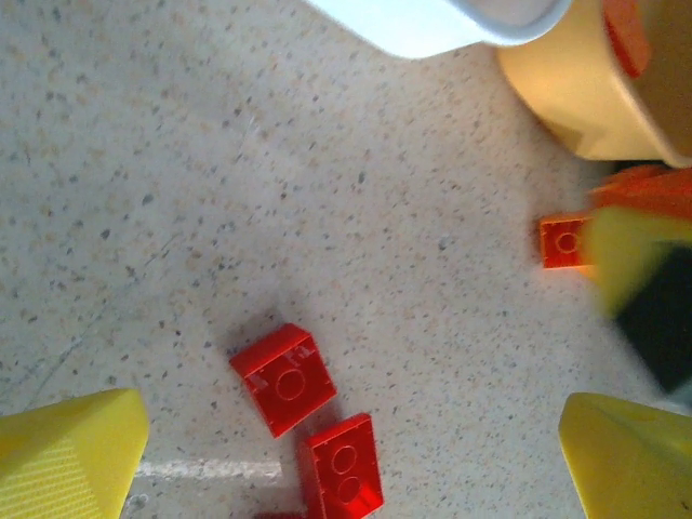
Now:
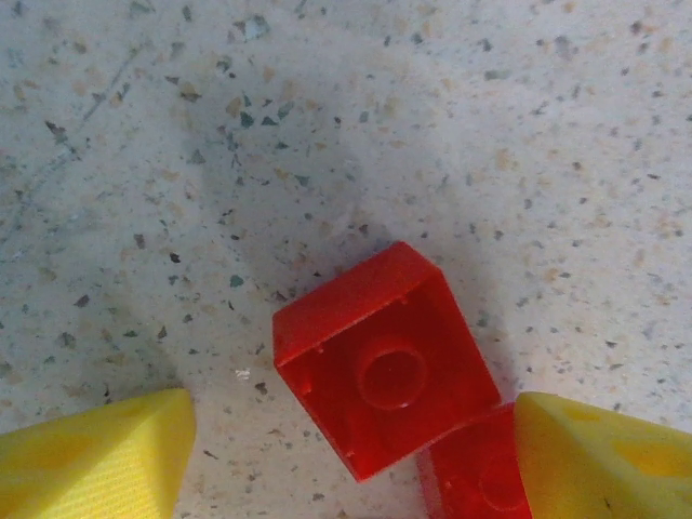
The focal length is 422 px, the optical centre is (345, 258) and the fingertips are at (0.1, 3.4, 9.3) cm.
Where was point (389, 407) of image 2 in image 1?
[289, 398]
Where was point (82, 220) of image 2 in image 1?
[134, 313]
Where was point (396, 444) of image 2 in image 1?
[291, 418]
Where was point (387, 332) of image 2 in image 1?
[288, 362]
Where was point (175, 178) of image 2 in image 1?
[184, 293]
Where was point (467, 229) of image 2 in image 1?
[319, 316]
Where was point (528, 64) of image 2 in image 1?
[343, 244]
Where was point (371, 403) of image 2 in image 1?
[281, 397]
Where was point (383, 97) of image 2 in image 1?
[282, 257]
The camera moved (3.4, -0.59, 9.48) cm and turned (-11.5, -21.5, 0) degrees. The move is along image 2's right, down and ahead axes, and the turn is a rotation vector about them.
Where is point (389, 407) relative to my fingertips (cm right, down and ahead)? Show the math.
Match in image 1: (289, 398)
Lens distortion: small
Without the rotation = (289, 398) rotated by (11.5, 21.5, 0) degrees = (449, 310)
Parallax in y = 310 - 407 = -97 px
Pixels from centre = 310 - 258 = 52 px
Depth = (focal length × move down - pixels from centre × move ahead) / parallax = (422 × (-0.59) - 52 × 9.48) / (-97) = (-248.98 - 492.96) / (-97) = -741.94 / (-97) = 7.6 cm
Right of the camera = (x - centre x) × depth / focal length = (389 - 345) × 7.6 / 422 = 0.8 cm
Down from the camera = (y - centre y) × depth / focal length = (407 - 258) × 7.6 / 422 = 2.7 cm
From the fingertips = (right, down, depth) - fingertips = (0.8, 2.7, 7.6) - (0.1, 3.4, 9.3) = (0.7, -0.7, -1.7) cm
Would closing now pinch that exact spot? maybe
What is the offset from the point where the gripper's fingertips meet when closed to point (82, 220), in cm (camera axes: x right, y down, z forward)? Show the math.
Match in image 1: (134, 313)
Lens distortion: small
Without the rotation = (134, 313) rotated by (11.5, 21.5, 0) degrees = (309, 226)
Parallax in x = 309 - 82 = 227 px
Pixels from centre = 309 - 345 = -36 px
Depth = (focal length × move right - pixels from centre × move ahead) / parallax = (422 × 3.4 - (-36) × 9.48) / 227 = (1434.8 - (-341.28)) / 227 = 1776.08 / 227 = 7.8 cm
Right of the camera = (x - centre x) × depth / focal length = (82 - 345) × 7.8 / 422 = -4.9 cm
Down from the camera = (y - centre y) × depth / focal length = (220 - 258) × 7.8 / 422 = -0.7 cm
From the fingertips = (right, down, depth) - fingertips = (-4.9, -0.7, 7.8) - (0.1, 3.4, 9.3) = (-5.0, -4.1, -1.5) cm
Would closing now pinch that exact spot? no
